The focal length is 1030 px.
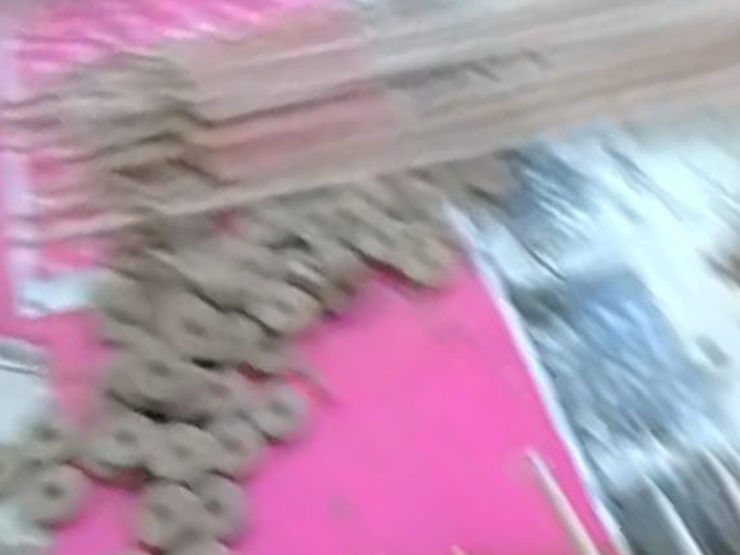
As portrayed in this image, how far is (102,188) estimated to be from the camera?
2.314 ft

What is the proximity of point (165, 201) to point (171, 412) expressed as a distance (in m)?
0.17

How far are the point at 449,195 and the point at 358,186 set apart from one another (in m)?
0.06

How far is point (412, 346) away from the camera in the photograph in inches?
24.75

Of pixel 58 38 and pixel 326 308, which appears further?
pixel 58 38

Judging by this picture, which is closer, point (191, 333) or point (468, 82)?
point (191, 333)

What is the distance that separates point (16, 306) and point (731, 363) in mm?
450

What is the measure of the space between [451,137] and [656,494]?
283 millimetres

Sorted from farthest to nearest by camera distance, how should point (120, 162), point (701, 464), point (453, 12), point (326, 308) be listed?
point (453, 12) > point (120, 162) > point (326, 308) > point (701, 464)

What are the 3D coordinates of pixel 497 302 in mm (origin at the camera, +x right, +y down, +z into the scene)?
(79, 15, 643)

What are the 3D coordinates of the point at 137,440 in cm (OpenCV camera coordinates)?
(-13.1, 9.2, 57.4)

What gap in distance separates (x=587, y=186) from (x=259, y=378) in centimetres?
26.2

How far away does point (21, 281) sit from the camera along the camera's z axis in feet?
2.23

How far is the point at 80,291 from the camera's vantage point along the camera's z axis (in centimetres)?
67.6

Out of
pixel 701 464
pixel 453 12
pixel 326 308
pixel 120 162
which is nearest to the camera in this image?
pixel 701 464

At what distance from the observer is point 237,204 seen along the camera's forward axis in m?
0.69

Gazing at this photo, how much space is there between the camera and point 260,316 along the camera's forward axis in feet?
2.08

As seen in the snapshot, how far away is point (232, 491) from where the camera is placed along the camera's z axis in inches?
22.24

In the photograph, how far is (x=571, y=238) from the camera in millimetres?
681

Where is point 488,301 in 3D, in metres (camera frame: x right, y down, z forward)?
(0.073, 0.015, 0.641)

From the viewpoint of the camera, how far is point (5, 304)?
26.49 inches

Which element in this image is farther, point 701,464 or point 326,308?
point 326,308

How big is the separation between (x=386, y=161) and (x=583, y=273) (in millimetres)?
152
